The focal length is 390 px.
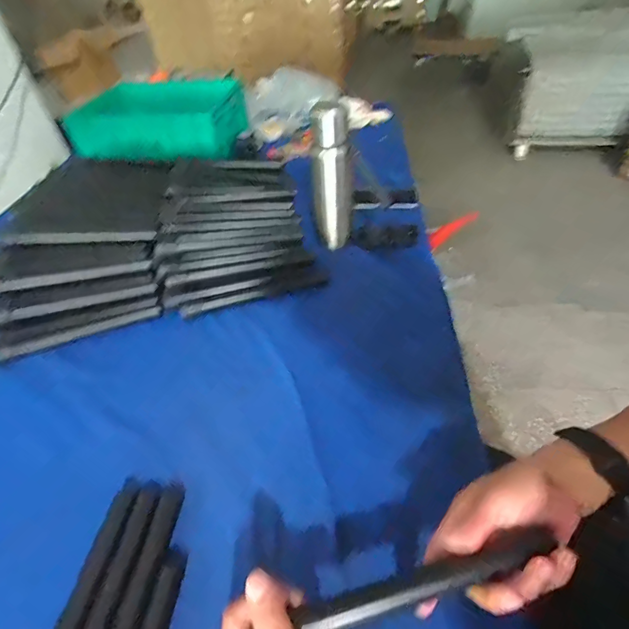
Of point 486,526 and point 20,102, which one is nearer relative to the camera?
point 486,526

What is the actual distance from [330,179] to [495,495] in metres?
0.546

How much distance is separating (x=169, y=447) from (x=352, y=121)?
1139mm

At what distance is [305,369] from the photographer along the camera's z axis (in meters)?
0.545

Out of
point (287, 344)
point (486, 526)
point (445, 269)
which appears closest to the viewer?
point (486, 526)

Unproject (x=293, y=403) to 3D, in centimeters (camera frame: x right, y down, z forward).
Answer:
(-2.7, 11.7, 50.8)

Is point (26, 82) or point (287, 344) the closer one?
point (287, 344)

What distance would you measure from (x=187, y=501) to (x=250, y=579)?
174 millimetres

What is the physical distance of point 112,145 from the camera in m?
1.038

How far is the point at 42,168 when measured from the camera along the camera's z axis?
129.5cm

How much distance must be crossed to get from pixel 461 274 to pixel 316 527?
67.18 inches

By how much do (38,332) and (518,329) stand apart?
152.3 centimetres

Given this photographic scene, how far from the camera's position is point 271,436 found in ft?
1.578

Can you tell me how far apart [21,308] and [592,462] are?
771mm

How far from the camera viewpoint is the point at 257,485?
439 millimetres

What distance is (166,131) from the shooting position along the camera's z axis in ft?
3.273

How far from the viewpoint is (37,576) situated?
38.9cm

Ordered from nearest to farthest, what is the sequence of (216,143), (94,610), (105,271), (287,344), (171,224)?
(94,610), (287,344), (105,271), (171,224), (216,143)

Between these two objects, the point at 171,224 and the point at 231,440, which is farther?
the point at 171,224

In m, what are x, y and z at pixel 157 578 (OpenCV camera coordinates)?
(-0.152, 0.256, 0.374)

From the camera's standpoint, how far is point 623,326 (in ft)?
4.962

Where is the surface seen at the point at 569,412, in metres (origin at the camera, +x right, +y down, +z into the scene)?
(0.810, 0.311, 1.229)

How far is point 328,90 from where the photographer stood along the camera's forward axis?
4.204 ft
